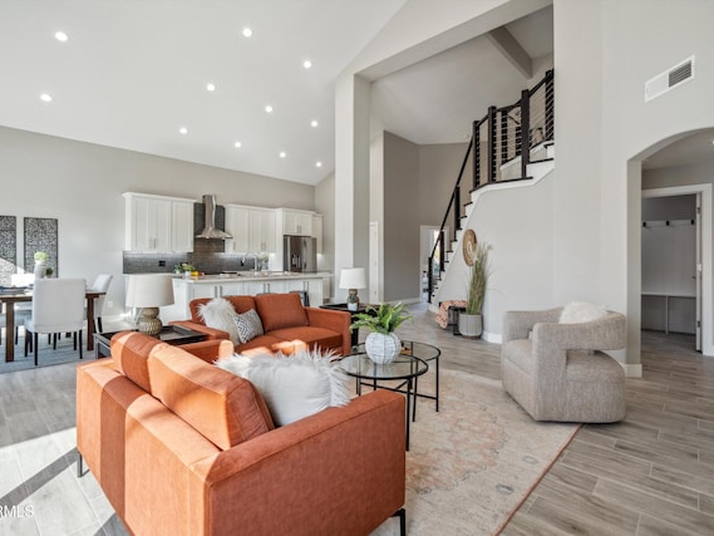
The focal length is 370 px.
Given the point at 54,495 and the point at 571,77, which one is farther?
the point at 571,77

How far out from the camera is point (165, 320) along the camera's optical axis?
645cm

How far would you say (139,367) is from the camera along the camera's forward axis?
170cm

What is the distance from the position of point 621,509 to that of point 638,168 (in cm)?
334

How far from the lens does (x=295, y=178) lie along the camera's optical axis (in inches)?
393

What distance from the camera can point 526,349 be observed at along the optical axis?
312 centimetres

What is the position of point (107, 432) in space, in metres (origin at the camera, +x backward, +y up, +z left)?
(-1.64, -0.74, 1.13)

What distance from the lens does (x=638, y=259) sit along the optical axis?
3.91 m

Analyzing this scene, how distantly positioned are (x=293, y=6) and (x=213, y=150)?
3741mm

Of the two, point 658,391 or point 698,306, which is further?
point 698,306

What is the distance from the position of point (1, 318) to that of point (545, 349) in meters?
6.15

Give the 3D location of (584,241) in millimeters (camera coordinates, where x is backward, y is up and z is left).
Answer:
(-4224, 292, -2514)

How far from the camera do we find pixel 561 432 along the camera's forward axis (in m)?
2.74

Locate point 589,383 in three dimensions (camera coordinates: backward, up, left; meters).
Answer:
(-2.82, -0.86, -1.72)

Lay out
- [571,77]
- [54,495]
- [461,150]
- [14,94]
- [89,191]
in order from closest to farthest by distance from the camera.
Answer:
[54,495] < [571,77] < [14,94] < [89,191] < [461,150]

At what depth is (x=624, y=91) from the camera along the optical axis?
3.85 m

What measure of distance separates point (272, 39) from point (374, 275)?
5595 millimetres

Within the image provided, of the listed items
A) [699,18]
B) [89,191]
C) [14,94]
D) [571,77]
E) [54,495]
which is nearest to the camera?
[54,495]

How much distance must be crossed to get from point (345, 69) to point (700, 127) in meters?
5.06

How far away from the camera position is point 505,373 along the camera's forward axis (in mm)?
3432

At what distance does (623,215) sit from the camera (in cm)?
392

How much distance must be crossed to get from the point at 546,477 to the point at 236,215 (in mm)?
7964

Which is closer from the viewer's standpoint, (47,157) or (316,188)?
(47,157)
